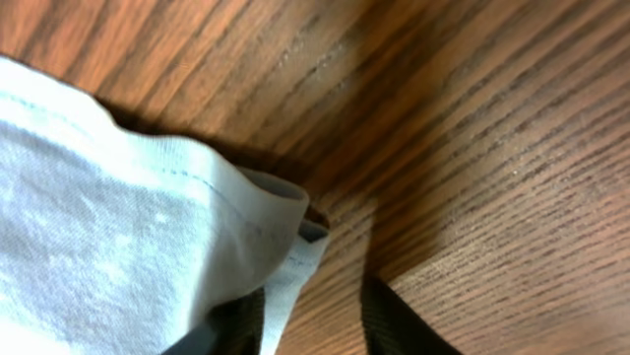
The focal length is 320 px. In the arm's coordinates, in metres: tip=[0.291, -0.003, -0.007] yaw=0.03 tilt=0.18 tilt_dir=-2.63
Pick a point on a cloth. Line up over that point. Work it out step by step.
Cloth: pixel (152, 231)
Spot straight below the gripper: (313, 282)
Offset right in the picture ≈ -0.044 m
Offset up in the picture ≈ 0.020 m
Picture right, in the arm's axes = (cos(yaw), sin(yaw)) = (cos(0.03), sin(0.03)) = (1.000, 0.030)
Picture up, in the arm's axes = (-sin(yaw), cos(yaw)) = (-0.030, 1.000)
Move = offset right * picture right + offset up * picture up = -0.044 * (1.000, 0.030) + 0.020 * (-0.030, 1.000) = (-0.045, 0.019) m
New position = tip + move = (0.291, -0.003) + (-0.045, 0.019) = (0.246, 0.016) m
Length of the move = sqrt((-0.045)^2 + 0.019^2) = 0.049 m
Already lined up (within 0.02 m)? 0.049 >= 0.02, so no
